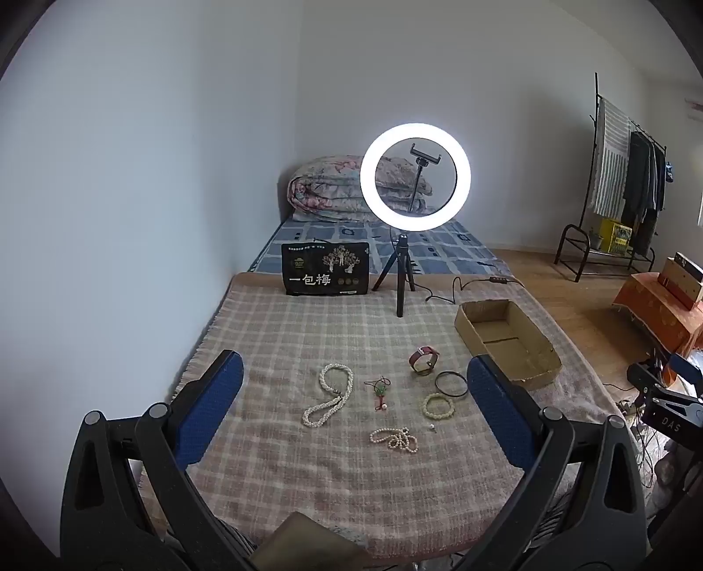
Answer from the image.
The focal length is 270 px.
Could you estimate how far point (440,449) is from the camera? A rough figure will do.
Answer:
about 14 inches
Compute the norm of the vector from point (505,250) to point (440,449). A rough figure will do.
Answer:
about 82 inches
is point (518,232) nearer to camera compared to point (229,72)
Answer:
no
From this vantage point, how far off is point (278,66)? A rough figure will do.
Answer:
about 38 inches
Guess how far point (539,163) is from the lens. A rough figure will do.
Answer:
about 65 inches
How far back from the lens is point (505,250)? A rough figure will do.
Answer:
about 79 inches
